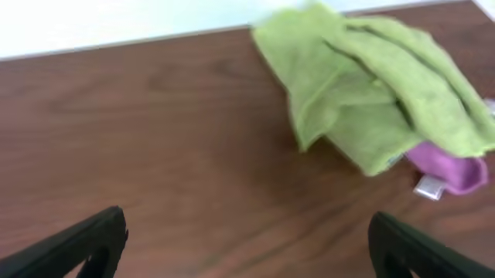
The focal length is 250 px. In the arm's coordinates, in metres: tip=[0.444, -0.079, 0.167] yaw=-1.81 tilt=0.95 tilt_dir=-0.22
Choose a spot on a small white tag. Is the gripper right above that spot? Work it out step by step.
Small white tag: at (430, 186)
Where the gripper would land: (250, 261)
Error right in the picture ≈ 0.192 m
Error up in the picture ≈ 0.071 m
Picture right, in the arm's axes = (cos(yaw), sin(yaw)) = (cos(-1.81), sin(-1.81)) = (-0.237, -0.972)
Picture up, in the arm's axes = (-sin(yaw), cos(yaw)) = (0.972, -0.237)
Move = error right × picture right + error up × picture up = 0.192 × (-0.237, -0.972) + 0.071 × (0.972, -0.237) = (0.024, -0.203) m
Goal = tip + move = (0.444, -0.079) + (0.024, -0.203) = (0.468, -0.282) m
Distance to move = √(0.024² + (-0.203)²) = 0.204 m
Lined up (within 0.02 m)? 0.204 ≥ 0.02, so no
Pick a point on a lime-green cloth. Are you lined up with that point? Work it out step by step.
Lime-green cloth: at (384, 96)
Where the gripper would land: (250, 261)
Error right in the picture ≈ 0.140 m
Error up in the picture ≈ 0.151 m
Picture right, in the arm's axes = (cos(yaw), sin(yaw)) = (cos(-1.81), sin(-1.81)) = (-0.237, -0.972)
Picture up, in the arm's axes = (-sin(yaw), cos(yaw)) = (0.972, -0.237)
Move = error right × picture right + error up × picture up = 0.140 × (-0.237, -0.972) + 0.151 × (0.972, -0.237) = (0.114, -0.172) m
Goal = tip + move = (0.444, -0.079) + (0.114, -0.172) = (0.558, -0.251) m
Distance to move = √(0.114² + (-0.172)²) = 0.206 m
Lined up (within 0.02 m)? 0.206 ≥ 0.02, so no
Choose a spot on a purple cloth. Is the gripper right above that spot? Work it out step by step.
Purple cloth: at (462, 172)
Where the gripper would land: (250, 261)
Error right in the picture ≈ 0.219 m
Error up in the picture ≈ 0.081 m
Picture right, in the arm's axes = (cos(yaw), sin(yaw)) = (cos(-1.81), sin(-1.81)) = (-0.237, -0.972)
Picture up, in the arm's axes = (-sin(yaw), cos(yaw)) = (0.972, -0.237)
Move = error right × picture right + error up × picture up = 0.219 × (-0.237, -0.972) + 0.081 × (0.972, -0.237) = (0.027, -0.232) m
Goal = tip + move = (0.444, -0.079) + (0.027, -0.232) = (0.471, -0.311) m
Distance to move = √(0.027² + (-0.232)²) = 0.234 m
Lined up (within 0.02 m)? 0.234 ≥ 0.02, so no
